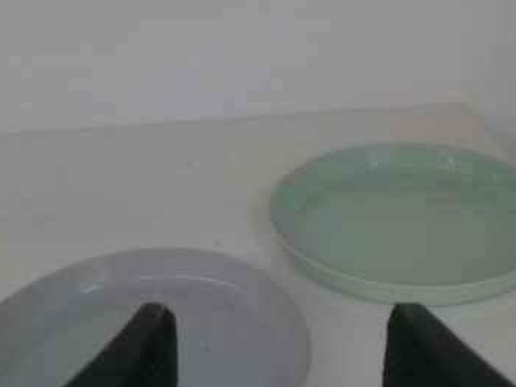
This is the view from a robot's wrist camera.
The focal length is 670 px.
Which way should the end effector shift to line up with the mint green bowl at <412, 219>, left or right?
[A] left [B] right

B

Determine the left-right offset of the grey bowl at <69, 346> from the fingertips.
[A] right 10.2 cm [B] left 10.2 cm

B

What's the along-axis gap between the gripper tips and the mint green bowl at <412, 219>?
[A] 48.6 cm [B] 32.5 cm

B

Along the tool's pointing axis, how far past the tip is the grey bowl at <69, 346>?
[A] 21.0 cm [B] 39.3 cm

A

